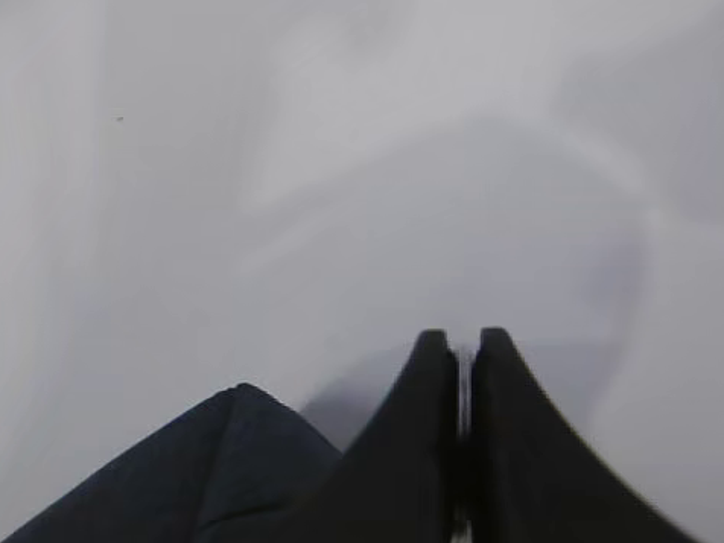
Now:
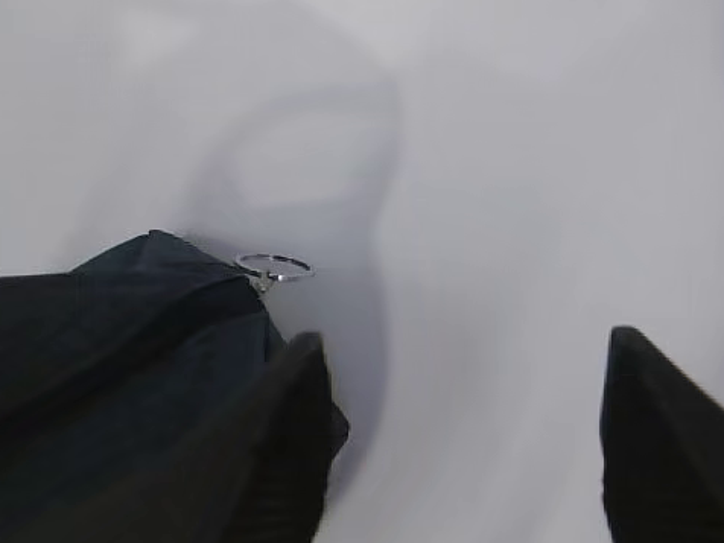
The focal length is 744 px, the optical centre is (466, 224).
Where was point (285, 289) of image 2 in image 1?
hidden
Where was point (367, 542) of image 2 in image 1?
out of view
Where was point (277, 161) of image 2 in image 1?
[417, 277]
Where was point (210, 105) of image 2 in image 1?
[343, 209]
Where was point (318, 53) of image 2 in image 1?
[475, 142]
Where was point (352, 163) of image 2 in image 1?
[513, 279]
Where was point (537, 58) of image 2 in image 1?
out of view
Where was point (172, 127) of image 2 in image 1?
[298, 235]
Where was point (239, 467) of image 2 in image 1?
on the gripper
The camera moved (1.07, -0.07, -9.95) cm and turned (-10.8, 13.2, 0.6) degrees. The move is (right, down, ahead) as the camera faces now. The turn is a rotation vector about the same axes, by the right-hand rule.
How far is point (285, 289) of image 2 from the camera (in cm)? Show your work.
In image 1: hidden, so can't triangulate
Estimated depth: about 35.6 cm
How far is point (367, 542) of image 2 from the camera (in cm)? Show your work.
In image 1: out of view, so can't triangulate
Estimated depth: about 33.8 cm
